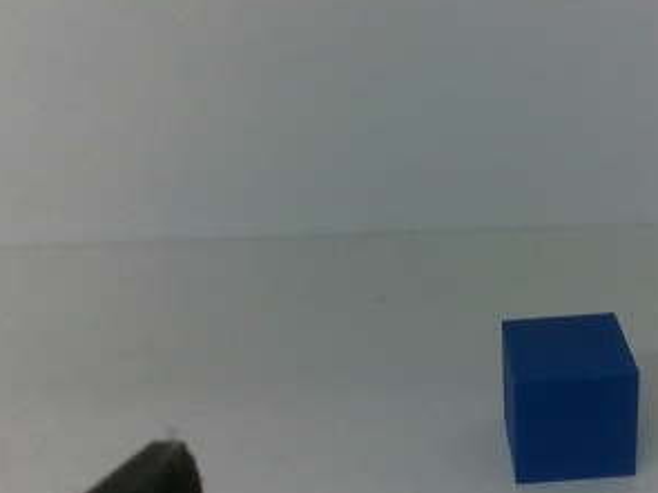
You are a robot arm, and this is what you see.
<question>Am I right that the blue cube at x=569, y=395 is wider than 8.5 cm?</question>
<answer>No</answer>
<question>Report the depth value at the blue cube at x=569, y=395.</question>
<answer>About 39.3 cm from the camera.</answer>
